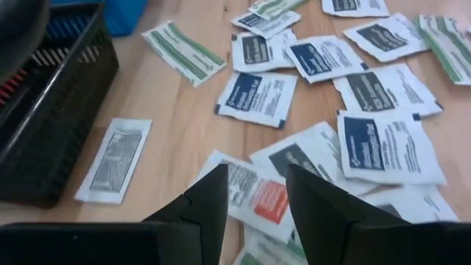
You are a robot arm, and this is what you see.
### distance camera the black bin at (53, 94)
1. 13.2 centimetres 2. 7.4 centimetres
1

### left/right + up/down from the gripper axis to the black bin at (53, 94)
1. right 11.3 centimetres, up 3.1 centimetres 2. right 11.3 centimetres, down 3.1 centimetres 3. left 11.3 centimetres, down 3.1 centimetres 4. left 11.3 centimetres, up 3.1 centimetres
4

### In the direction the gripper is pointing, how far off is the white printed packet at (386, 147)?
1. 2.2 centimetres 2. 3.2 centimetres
2

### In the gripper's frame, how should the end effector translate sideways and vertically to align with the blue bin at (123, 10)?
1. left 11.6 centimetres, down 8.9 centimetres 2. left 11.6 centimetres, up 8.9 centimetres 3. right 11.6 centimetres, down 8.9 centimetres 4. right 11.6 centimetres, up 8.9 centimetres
2

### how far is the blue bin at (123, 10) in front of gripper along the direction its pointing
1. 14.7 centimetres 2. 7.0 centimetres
1

